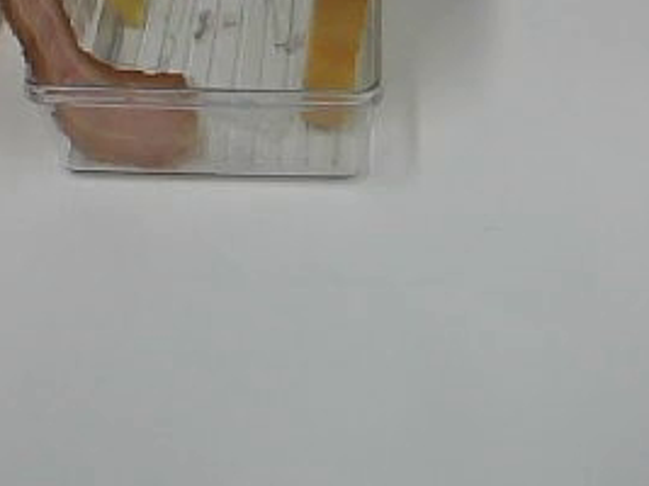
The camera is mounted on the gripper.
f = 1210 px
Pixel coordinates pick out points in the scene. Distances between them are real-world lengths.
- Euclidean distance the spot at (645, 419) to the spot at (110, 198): 21.3 cm
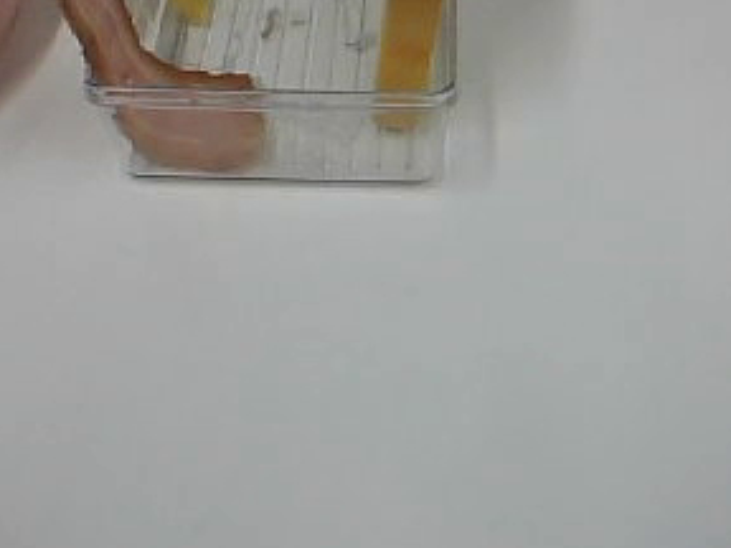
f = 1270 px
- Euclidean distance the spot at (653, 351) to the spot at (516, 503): 7.6 cm
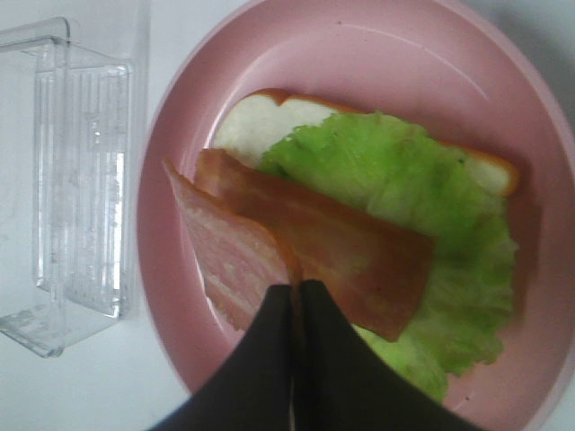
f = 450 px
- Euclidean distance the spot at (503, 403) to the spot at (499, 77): 11.3 cm
